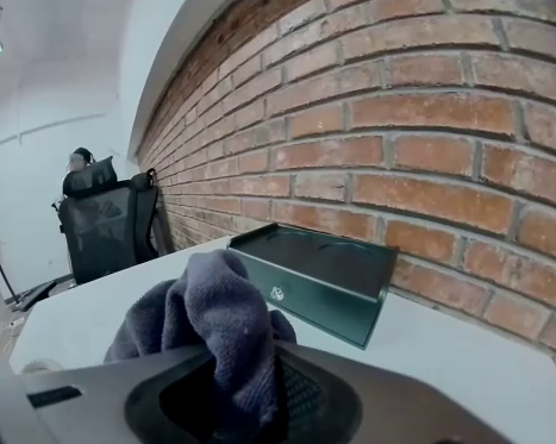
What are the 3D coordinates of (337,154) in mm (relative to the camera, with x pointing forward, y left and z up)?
(305, -102, 116)

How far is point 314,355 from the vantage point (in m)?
0.07

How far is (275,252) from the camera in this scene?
0.900ft

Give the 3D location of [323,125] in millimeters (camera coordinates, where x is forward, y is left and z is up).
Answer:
(310, -82, 171)

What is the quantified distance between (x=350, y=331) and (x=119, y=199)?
3.468 feet

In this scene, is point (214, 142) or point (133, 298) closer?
point (133, 298)

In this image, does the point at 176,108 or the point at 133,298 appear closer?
the point at 133,298

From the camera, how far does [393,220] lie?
26.2cm

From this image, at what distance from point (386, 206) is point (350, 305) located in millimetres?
169

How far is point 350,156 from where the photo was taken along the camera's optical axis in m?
0.29

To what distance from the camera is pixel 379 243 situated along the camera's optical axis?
28.2 cm

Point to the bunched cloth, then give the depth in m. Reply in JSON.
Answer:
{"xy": [220, 304], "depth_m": 0.073}

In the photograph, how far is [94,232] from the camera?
2.136 feet

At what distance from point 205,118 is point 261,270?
23.09 inches

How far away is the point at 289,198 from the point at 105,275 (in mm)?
1004

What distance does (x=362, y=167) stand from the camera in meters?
0.28

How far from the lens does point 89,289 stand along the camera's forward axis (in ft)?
0.85

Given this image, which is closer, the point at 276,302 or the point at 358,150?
the point at 276,302
